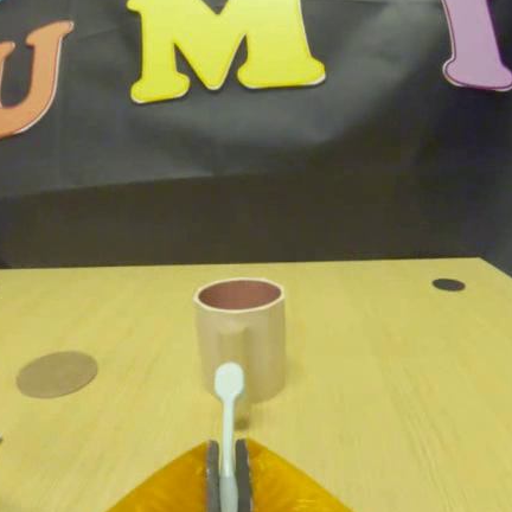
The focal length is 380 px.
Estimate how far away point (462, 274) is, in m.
0.577
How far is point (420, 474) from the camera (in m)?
0.214
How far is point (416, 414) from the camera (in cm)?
27.9
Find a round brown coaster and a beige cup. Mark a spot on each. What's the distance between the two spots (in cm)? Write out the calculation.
Round brown coaster: pixel (58, 372), depth ≈ 37.5 cm
Beige cup: pixel (243, 333), depth ≈ 29.0 cm
Offset across the image ≈ 21.3 cm
Depth offset = 37.5 − 29.0 = 8.5 cm
Distance = √(offset across the image² + depth offset²) = √(21.3² + 8.5²) = 22.9 cm
